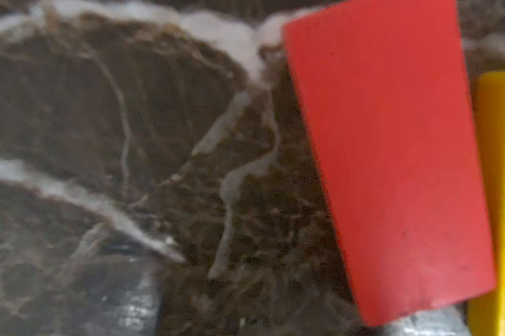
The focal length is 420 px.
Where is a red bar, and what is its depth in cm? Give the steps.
Position in the image: (378, 70)
Endpoints: (320, 172), (474, 129)
Size in pixels = √((474 − 320)² + (172 − 129)²) = 160 px
True size ≈ 2.9 cm
Depth = focal length × true size / size in pixels = 420 × 2.9 / 160 = 7.6 cm
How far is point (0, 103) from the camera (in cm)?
8.7
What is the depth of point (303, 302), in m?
0.10
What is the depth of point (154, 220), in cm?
9.5
